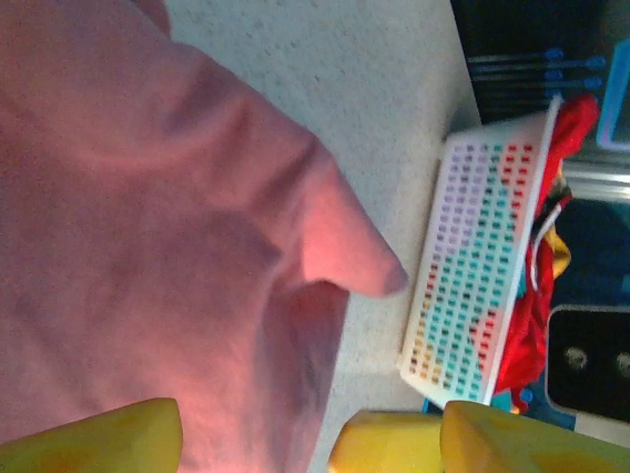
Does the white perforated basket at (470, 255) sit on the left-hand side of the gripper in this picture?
No.
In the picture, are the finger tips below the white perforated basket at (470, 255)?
Yes.
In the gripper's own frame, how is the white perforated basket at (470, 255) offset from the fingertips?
Right 158 mm, down 112 mm and forward 320 mm.
